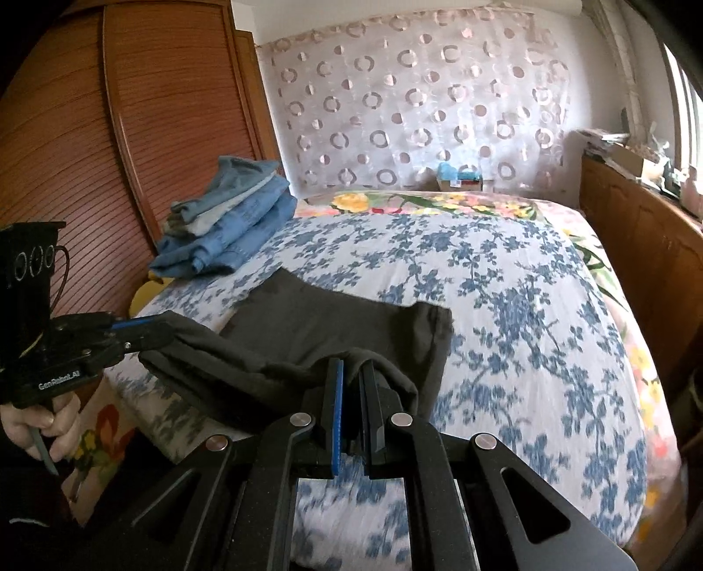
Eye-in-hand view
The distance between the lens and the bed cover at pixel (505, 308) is 285 mm.
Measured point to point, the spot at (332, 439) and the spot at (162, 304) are 435 mm apart.
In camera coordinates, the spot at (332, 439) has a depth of 72 mm.
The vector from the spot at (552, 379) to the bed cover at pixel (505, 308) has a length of 106 mm.
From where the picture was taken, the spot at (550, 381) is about 201 mm away.
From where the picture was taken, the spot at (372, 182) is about 2079 mm away.
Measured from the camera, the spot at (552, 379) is 202 mm away.
